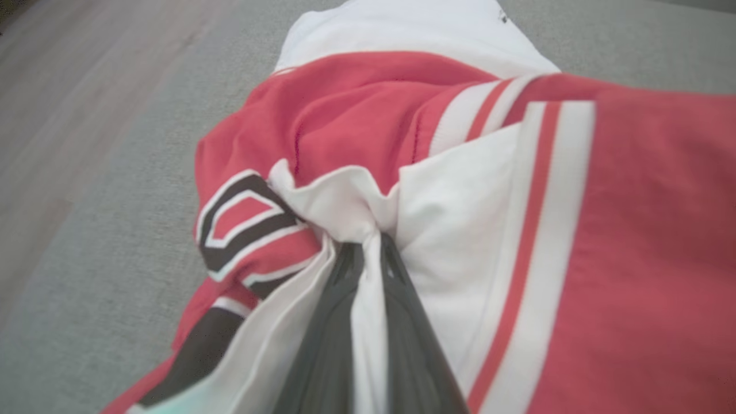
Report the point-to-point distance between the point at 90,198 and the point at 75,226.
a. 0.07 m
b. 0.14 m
a
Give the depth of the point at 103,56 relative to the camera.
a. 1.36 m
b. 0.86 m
b
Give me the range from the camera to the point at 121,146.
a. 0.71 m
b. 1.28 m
a
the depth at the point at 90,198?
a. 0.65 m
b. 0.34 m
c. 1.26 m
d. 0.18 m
a
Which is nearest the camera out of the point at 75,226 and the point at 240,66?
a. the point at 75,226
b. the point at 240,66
a
